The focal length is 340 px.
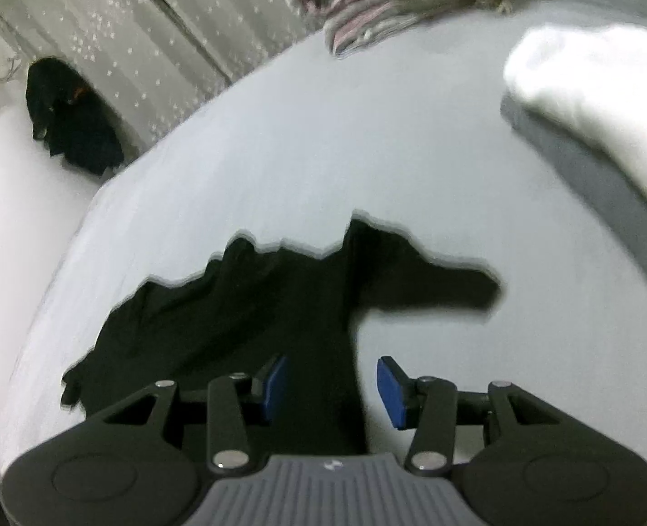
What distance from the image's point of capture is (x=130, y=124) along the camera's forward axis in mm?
2053

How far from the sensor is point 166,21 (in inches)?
62.92

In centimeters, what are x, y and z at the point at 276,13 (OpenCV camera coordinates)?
(-29.8, -156.5, 168.4)

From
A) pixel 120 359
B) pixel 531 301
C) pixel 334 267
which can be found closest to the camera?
pixel 531 301

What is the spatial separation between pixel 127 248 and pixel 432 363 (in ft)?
2.088

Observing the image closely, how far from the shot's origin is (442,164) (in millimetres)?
262

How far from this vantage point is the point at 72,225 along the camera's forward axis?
1819 mm

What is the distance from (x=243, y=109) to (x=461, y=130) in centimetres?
64.5

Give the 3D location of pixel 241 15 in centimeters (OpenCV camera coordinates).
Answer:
(-52.3, -156.4, 166.1)

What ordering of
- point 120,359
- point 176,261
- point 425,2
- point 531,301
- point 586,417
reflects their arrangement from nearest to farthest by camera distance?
point 586,417, point 531,301, point 120,359, point 176,261, point 425,2

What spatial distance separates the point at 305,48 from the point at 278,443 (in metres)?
1.084

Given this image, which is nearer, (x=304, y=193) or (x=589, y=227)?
(x=589, y=227)

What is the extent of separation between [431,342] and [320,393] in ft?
0.234

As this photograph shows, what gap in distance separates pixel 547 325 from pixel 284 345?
0.163 m

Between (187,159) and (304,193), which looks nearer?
(304,193)

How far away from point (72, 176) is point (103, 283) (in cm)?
205.0

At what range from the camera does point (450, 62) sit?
14.48 inches

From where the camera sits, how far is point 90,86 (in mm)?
1749

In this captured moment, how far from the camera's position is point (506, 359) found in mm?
150

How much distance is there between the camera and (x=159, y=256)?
47.4 centimetres

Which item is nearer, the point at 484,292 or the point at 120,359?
the point at 484,292

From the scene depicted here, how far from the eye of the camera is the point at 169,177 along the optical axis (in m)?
0.753

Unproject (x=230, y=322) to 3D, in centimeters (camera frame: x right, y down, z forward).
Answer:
(-7.6, 4.7, 26.5)
